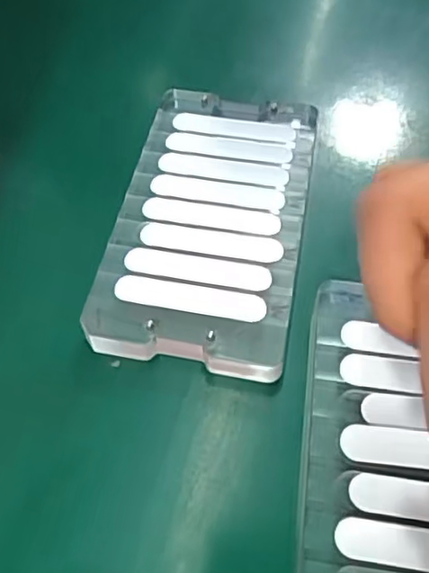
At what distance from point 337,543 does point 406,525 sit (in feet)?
0.063

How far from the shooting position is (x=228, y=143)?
246 mm

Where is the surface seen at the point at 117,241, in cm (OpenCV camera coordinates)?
(-3.5, -1.7, 22.2)

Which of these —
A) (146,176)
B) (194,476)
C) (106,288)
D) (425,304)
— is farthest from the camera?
(146,176)

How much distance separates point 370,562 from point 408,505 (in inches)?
0.74

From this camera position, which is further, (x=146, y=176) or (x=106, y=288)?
(x=146, y=176)

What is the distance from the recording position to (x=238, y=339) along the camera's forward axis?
0.199m

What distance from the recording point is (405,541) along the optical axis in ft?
0.549

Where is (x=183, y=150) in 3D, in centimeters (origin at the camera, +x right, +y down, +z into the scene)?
(-1.2, -5.5, 24.5)

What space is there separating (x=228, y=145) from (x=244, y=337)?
0.284 feet

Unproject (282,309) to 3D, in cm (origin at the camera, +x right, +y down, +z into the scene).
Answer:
(2.3, 0.7, 20.5)

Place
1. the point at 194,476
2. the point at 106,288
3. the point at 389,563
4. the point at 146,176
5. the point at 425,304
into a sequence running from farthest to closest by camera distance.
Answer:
1. the point at 146,176
2. the point at 106,288
3. the point at 194,476
4. the point at 389,563
5. the point at 425,304

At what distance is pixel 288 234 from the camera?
8.71 inches

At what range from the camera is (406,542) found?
0.167 meters

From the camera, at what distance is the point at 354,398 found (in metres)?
0.189

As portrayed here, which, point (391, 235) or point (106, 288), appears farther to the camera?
point (106, 288)

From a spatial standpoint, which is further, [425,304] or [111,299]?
[111,299]

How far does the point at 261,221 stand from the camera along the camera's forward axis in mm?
226

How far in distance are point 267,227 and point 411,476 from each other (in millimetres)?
95

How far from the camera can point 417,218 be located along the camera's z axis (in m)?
0.138

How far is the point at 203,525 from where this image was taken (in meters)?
0.181

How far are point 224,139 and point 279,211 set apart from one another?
0.139ft
